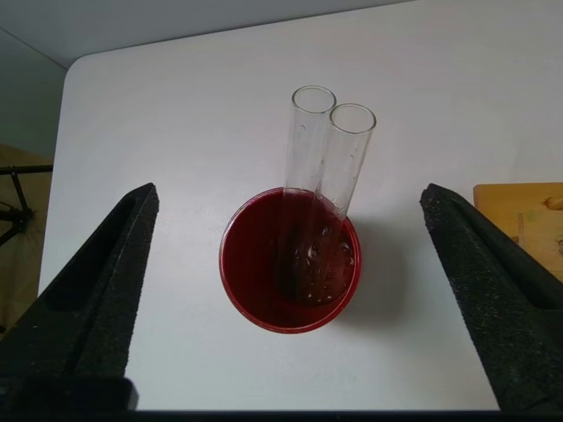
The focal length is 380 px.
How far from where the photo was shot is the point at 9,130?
68.1cm

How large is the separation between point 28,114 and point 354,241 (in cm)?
61.8

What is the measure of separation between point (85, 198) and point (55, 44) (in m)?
0.166

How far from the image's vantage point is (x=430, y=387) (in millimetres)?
269

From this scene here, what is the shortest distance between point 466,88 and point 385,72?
0.063 m

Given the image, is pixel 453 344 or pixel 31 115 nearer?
pixel 453 344

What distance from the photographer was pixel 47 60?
0.409 m

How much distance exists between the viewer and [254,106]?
339mm

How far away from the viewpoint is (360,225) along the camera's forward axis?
0.983 feet

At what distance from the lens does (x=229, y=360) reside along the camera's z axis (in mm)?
308

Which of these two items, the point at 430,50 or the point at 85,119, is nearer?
the point at 430,50

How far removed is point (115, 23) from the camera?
34.6cm

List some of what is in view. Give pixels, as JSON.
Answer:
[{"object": "red cup", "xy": [290, 260]}]

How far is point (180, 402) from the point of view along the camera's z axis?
31.2 centimetres

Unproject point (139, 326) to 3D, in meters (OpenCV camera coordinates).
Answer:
(-0.128, 0.104, 0.332)

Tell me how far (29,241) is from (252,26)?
4.642 feet

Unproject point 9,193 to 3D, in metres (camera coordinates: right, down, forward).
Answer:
(-1.068, -0.070, 1.411)

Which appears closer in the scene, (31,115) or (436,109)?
(436,109)
